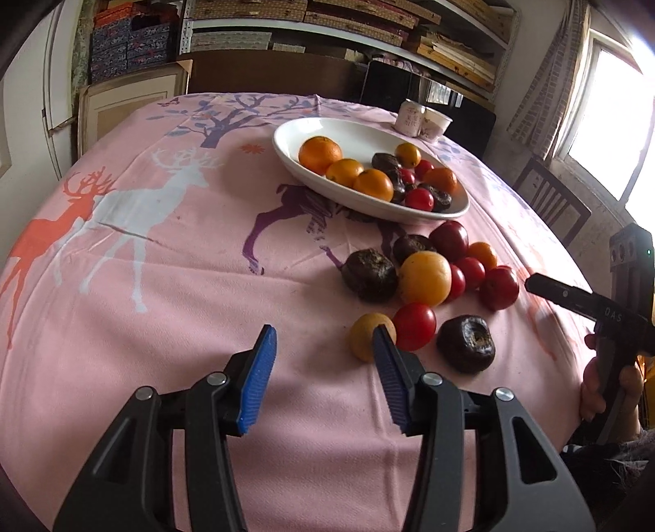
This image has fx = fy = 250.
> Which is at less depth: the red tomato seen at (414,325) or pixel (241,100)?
the red tomato seen at (414,325)
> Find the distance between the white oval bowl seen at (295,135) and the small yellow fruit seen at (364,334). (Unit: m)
about 0.27 meters
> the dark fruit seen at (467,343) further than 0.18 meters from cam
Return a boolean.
false
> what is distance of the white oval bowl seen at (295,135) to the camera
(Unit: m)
about 0.30 meters
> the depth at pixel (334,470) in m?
about 0.09 meters
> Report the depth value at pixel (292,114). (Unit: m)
about 0.46 meters
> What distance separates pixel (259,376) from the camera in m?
about 0.09 meters
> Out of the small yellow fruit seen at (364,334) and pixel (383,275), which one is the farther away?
pixel (383,275)
